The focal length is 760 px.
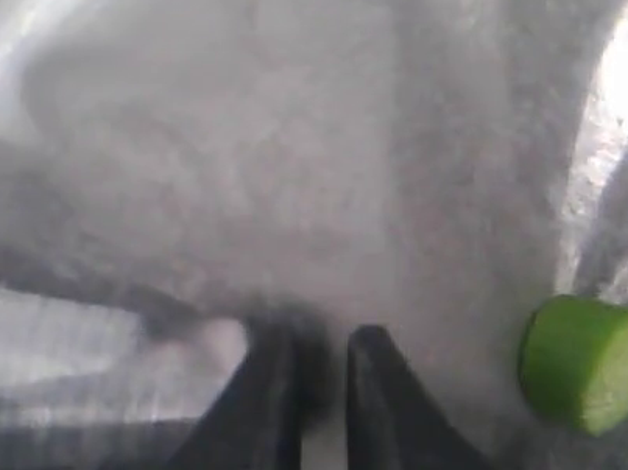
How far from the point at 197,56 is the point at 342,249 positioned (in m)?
0.038

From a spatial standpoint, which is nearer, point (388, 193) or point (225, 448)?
point (225, 448)

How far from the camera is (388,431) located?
0.091 metres

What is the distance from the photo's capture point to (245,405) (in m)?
0.095

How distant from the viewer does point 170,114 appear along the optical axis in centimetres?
11.1

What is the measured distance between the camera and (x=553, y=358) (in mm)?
137

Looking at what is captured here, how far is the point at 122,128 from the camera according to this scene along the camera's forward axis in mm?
109

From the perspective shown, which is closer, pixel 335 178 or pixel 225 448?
pixel 225 448

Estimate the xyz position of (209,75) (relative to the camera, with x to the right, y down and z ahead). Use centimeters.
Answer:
(-1.6, -2.4, 11.3)

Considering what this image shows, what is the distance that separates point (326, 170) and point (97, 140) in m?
0.035

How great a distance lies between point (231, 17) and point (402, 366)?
0.186 feet

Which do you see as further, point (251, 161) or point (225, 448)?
point (251, 161)

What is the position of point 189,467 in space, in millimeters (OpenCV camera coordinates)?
(-13, 23, 80)

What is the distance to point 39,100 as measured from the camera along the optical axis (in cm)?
10.3

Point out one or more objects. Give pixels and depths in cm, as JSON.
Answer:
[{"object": "vegetable", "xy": [589, 363], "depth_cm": 13.2}]

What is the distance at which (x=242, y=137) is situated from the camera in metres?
0.116

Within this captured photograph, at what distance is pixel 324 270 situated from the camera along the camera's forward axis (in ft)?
0.403
